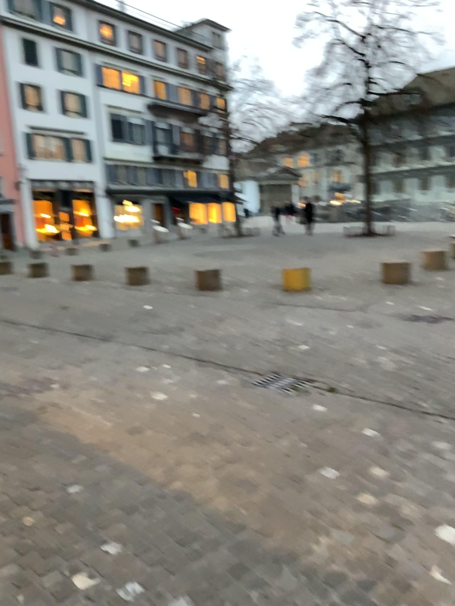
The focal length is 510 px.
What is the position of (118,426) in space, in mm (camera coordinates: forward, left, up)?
(3600, 767, -922)

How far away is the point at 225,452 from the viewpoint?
3.13m

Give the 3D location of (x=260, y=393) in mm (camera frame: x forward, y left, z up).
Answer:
(4203, -283, -802)

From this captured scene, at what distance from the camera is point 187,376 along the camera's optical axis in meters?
4.74

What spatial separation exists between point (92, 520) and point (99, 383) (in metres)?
2.27

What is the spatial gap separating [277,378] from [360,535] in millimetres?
2342

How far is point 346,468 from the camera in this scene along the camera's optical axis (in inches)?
111

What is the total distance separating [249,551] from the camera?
2.15 meters

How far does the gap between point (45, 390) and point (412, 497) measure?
320 cm

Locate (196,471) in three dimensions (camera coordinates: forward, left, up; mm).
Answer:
(2893, 170, -998)

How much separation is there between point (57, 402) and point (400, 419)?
2.67 meters

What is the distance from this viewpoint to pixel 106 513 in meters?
2.48

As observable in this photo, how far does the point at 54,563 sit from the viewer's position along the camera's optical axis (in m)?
2.13

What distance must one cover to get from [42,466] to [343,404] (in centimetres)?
214

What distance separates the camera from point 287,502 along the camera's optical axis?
252cm

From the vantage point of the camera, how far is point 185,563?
208 cm

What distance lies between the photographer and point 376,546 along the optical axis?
2139 mm
